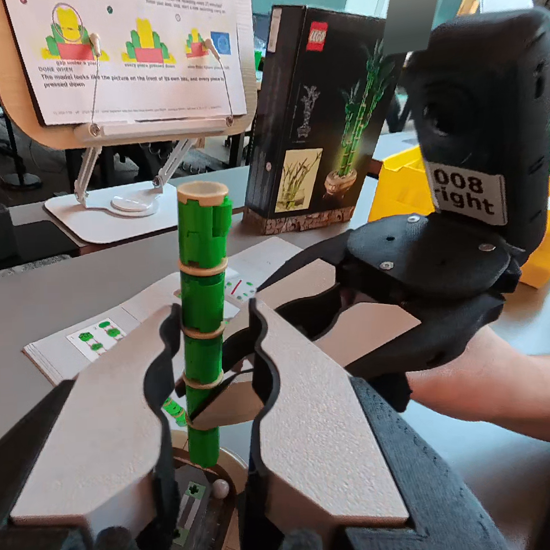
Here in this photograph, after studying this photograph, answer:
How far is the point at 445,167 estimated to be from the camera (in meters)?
0.19

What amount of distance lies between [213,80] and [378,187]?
0.31 metres

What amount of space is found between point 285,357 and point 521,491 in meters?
0.30

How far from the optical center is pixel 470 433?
324 millimetres

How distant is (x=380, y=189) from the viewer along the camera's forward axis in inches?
26.13

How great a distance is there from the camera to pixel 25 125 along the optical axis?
0.36m

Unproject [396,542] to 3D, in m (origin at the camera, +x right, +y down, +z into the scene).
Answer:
(0.020, 0.044, 0.057)

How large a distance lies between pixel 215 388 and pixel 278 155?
43.2cm

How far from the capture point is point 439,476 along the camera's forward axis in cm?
7.0

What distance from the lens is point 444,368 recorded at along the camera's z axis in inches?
7.68

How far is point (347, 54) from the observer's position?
522mm

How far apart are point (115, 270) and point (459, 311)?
37.7 cm

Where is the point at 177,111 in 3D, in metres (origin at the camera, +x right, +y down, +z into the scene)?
(-0.125, -0.194, 0.480)

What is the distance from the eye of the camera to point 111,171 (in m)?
2.05

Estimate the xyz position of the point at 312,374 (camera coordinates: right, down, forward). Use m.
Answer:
(0.009, 0.027, 0.095)

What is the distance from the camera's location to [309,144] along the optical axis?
55.4 centimetres
